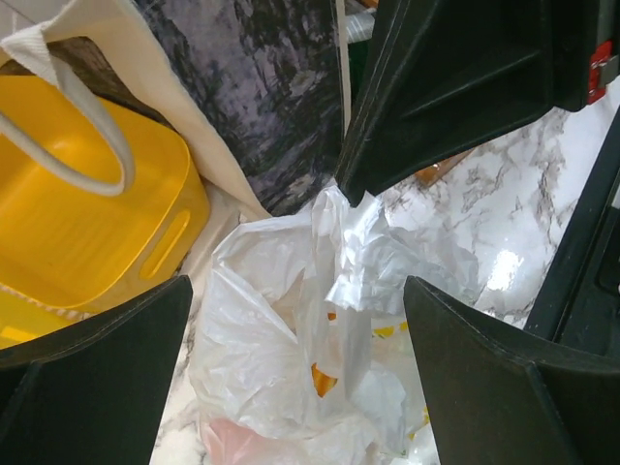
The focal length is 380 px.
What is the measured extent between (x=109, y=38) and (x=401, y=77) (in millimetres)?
236

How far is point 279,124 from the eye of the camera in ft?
1.206

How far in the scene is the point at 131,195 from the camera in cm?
49.6

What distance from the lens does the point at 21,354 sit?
0.246ft

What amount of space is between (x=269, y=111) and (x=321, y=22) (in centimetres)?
8.6

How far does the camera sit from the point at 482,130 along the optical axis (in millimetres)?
141

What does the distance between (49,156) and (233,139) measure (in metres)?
0.210

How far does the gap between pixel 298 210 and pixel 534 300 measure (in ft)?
0.958

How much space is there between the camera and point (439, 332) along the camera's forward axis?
0.364ft

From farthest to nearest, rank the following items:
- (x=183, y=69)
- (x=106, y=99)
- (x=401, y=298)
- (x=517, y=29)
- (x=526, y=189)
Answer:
(x=526, y=189)
(x=106, y=99)
(x=183, y=69)
(x=401, y=298)
(x=517, y=29)

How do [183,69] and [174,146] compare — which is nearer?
[183,69]

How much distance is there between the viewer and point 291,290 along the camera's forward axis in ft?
0.905

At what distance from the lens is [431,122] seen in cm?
13.9

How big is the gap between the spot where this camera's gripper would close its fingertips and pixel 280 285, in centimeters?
12.8

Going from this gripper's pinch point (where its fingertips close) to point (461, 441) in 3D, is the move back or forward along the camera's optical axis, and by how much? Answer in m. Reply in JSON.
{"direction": "back", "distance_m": 0.055}

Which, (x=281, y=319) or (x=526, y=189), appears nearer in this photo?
(x=281, y=319)

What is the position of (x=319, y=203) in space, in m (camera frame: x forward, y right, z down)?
(0.150, 0.003, -0.013)

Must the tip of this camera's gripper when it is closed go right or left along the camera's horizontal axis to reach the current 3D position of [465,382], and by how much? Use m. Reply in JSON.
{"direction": "right", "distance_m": 0.044}

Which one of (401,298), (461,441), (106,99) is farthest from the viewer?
(106,99)

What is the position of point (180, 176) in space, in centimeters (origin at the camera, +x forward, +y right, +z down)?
(48.2, -16.8, -7.7)

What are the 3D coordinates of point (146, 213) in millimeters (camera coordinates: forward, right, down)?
(485, -213, -30)

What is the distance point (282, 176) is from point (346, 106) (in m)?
0.105

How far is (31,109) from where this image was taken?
1.562 feet

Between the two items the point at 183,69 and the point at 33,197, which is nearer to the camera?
the point at 183,69

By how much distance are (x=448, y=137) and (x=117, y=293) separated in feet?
1.053

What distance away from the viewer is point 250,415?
26.0cm

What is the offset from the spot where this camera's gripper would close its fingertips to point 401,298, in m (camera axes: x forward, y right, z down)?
(0.028, 0.048, 0.010)
